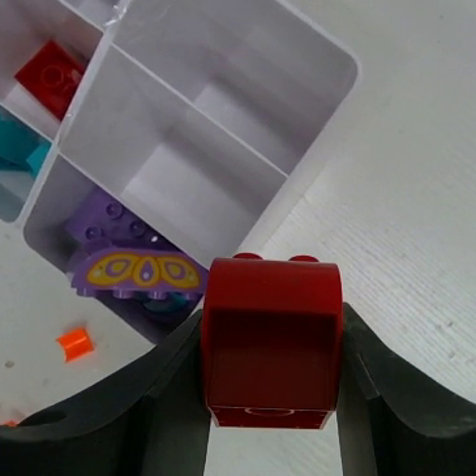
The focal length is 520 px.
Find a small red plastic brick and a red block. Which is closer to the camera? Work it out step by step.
Small red plastic brick: at (51, 76), depth ≈ 30.1 cm
Red block: at (271, 325), depth ≈ 12.0 cm
Depths: 12.0 < 30.1
Closer: red block
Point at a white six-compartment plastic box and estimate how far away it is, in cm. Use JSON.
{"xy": [210, 86], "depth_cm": 31.9}
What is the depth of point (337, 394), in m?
0.122
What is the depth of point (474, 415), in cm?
7.1
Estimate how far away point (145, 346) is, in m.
0.314
